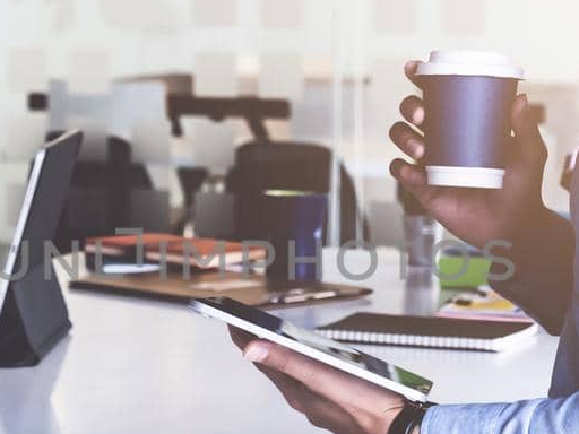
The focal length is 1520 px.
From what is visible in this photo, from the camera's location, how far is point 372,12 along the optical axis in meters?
4.91

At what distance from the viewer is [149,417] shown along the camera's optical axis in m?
1.67

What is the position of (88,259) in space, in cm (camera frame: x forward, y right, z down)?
(310, -41, 9)

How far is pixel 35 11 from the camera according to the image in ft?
17.3

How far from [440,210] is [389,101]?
345cm

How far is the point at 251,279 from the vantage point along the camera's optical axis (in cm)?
284

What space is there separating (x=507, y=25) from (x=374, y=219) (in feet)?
2.50

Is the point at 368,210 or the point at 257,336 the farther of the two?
the point at 368,210

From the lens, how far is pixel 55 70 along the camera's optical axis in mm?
5284

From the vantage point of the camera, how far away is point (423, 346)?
2201 mm

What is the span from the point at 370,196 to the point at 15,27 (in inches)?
54.8

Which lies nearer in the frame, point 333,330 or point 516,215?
point 516,215

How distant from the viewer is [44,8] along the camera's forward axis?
17.3 ft

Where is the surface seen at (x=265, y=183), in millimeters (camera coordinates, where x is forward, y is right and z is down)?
(4871, -78, -107)

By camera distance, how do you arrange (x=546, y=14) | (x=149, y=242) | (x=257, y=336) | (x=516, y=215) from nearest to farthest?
(x=257, y=336)
(x=516, y=215)
(x=149, y=242)
(x=546, y=14)

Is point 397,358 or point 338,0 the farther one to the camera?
point 338,0

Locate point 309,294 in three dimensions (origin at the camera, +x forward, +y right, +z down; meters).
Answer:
(2.68, 0.03, 0.14)

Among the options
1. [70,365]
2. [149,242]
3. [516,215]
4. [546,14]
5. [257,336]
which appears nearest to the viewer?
[257,336]

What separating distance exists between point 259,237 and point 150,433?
49.4 inches

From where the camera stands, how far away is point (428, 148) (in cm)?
139

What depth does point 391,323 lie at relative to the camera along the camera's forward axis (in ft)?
7.51

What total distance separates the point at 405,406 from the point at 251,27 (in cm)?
390

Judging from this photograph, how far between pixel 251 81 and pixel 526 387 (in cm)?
323
